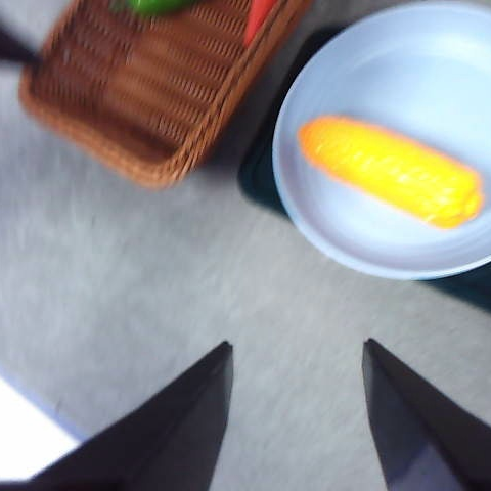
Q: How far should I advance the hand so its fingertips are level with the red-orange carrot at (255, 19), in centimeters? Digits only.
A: 29.0
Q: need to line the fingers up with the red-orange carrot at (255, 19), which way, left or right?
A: left
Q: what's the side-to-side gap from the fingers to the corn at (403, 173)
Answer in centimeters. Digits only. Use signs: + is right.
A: +7.0
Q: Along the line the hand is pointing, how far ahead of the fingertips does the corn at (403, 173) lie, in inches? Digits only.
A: 7.7
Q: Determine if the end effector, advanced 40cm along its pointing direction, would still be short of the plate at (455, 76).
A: no
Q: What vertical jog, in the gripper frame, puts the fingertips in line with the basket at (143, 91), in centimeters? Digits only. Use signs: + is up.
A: +4.9
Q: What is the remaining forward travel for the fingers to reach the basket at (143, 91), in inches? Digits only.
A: 13.1
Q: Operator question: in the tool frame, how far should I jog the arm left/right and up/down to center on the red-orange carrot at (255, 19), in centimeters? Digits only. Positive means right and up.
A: (-3.2, +10.4)
